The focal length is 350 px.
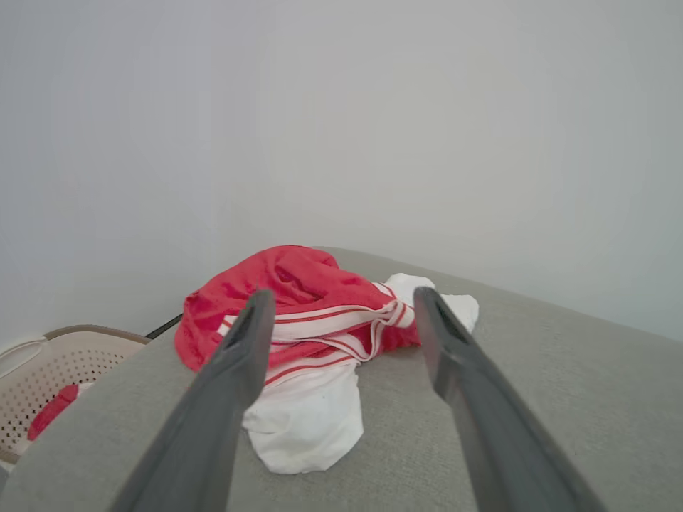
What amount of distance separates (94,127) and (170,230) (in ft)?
0.883

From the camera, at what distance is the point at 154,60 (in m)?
0.625

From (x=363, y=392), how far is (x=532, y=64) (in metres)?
0.539

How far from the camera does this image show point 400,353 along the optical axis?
1.096ft

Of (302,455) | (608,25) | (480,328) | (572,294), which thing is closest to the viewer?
(302,455)

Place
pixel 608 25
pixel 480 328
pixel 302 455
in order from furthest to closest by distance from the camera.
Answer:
pixel 608 25 → pixel 480 328 → pixel 302 455

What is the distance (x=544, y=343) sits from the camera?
0.366 metres

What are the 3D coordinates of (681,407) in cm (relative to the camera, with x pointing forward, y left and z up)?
(29.4, -30.2, -13.5)

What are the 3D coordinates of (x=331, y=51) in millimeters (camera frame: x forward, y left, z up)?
(606, 19, 364)

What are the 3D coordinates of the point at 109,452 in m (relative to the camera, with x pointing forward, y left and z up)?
(0.249, 0.168, -0.142)

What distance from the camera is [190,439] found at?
0.202 ft

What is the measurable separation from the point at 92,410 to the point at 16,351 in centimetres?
43.5

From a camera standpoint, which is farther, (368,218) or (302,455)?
(368,218)

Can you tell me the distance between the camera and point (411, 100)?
23.28 inches

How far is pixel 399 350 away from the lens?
337 millimetres

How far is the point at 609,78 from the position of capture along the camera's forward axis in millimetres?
488

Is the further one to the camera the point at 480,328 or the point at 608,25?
the point at 608,25

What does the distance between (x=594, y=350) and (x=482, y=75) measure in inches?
17.03

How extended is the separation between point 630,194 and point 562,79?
8.43 inches

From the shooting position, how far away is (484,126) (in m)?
0.570

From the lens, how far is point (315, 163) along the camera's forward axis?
700mm

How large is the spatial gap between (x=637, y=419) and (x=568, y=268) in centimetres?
38.2
